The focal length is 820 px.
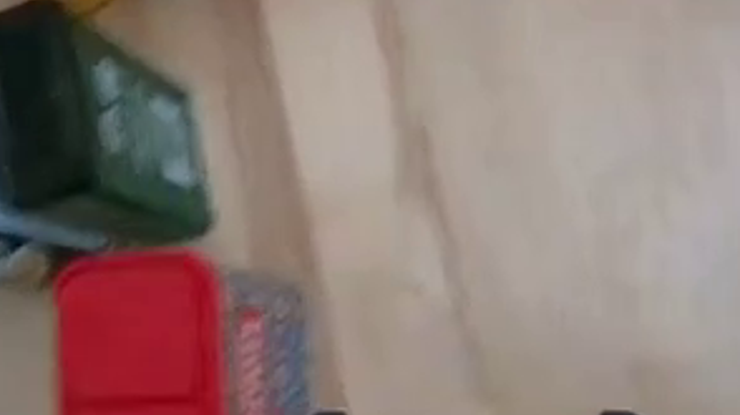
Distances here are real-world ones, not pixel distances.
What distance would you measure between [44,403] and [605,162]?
22.3cm

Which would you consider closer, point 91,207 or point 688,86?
point 91,207

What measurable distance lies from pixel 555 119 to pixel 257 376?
0.426ft

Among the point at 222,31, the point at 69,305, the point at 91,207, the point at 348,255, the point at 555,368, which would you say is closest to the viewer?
the point at 69,305

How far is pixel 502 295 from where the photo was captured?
271 mm

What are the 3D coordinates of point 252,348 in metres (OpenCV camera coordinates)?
(-0.034, 0.041, 0.236)

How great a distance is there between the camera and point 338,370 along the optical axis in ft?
0.919

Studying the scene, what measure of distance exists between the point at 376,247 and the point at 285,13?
0.093 meters

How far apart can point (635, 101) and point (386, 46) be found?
88 millimetres

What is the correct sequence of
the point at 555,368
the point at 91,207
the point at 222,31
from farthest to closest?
the point at 222,31, the point at 555,368, the point at 91,207

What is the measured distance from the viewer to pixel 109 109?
24.6cm

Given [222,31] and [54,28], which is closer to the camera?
[54,28]

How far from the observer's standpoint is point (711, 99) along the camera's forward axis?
26.6 centimetres

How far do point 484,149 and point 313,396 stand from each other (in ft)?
0.340

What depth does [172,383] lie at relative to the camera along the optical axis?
0.679 ft

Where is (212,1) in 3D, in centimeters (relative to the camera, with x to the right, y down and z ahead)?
(-5.8, -7.6, 31.6)

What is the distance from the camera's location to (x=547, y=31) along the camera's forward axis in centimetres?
28.3

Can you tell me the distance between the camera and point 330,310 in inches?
11.20

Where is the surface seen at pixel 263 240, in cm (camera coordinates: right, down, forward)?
(-3.8, 1.2, 29.5)

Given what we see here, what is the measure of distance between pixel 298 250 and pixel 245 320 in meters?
0.063

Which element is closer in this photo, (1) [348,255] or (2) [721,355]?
(2) [721,355]

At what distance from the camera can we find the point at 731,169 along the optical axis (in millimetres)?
260

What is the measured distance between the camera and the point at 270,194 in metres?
0.298
